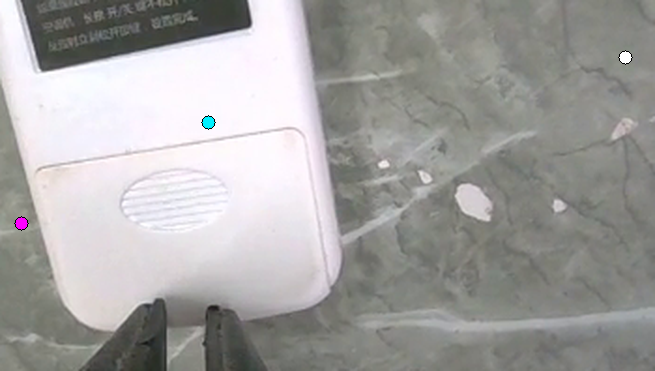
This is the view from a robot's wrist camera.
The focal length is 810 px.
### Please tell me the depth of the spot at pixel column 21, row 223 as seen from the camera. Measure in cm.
~15.9 centimetres

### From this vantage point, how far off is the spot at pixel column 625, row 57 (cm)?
~15.1 centimetres

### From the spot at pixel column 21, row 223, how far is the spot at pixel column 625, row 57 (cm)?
~11.8 centimetres

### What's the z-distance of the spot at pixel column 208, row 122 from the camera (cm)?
~13.6 centimetres

